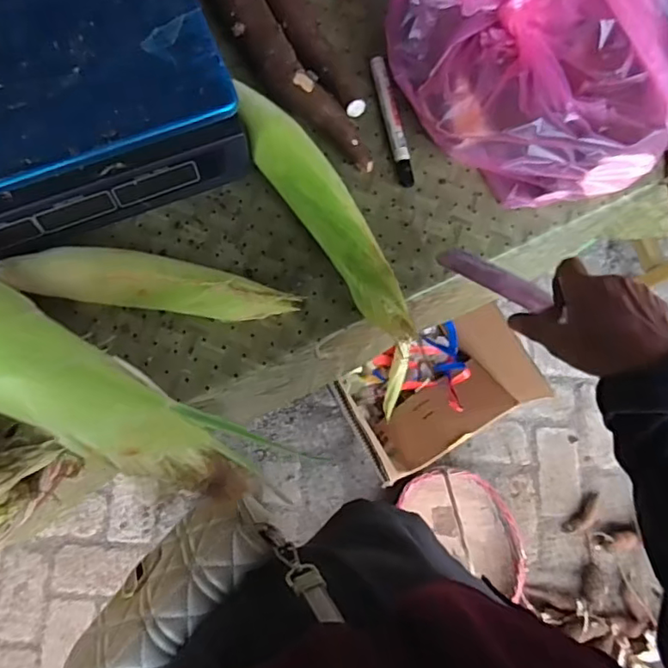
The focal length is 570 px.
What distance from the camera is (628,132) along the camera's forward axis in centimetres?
51.9

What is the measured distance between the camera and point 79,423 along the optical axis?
24.7 centimetres

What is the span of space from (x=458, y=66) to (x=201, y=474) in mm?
462

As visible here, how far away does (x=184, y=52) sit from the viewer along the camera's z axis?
0.488 meters

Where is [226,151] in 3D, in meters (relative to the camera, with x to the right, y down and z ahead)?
(-0.099, -0.168, 0.520)

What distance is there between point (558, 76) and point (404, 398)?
2.618 ft

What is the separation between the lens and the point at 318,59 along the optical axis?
576mm

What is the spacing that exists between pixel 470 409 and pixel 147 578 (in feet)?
2.734

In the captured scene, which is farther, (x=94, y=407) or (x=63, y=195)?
(x=63, y=195)

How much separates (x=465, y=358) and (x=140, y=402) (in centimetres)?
109.7

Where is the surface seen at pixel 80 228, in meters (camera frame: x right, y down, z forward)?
(-0.237, -0.099, 0.523)

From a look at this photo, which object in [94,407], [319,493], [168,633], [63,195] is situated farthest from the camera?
[319,493]

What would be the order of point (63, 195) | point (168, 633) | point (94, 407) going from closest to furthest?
point (94, 407)
point (168, 633)
point (63, 195)

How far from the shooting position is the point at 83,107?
1.544ft

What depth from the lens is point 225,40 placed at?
597 millimetres

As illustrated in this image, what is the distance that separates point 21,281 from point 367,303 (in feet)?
1.030

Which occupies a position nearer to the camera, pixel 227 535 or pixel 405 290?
pixel 227 535

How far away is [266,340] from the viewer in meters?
0.549

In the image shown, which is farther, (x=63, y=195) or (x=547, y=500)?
(x=547, y=500)

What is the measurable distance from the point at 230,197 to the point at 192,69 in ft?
0.420

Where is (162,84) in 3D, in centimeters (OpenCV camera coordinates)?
(-14.8, -21.4, 48.1)

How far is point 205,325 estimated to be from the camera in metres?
0.541

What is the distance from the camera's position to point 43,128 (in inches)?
18.22
